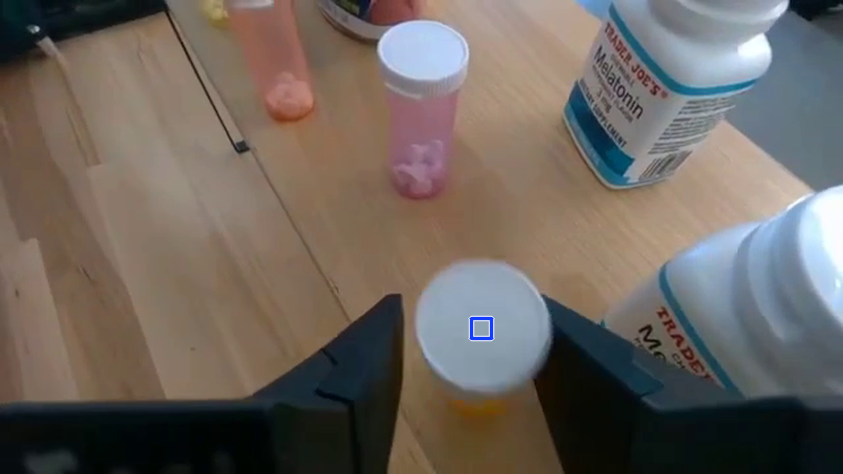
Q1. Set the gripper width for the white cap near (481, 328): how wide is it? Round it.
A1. 3cm

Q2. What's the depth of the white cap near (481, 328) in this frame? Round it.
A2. 8cm

